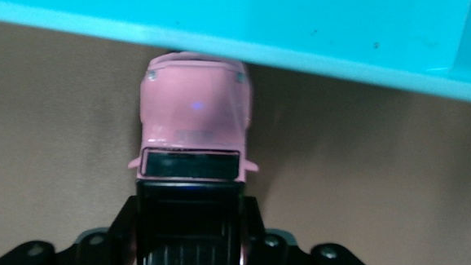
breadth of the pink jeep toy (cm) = 4.8
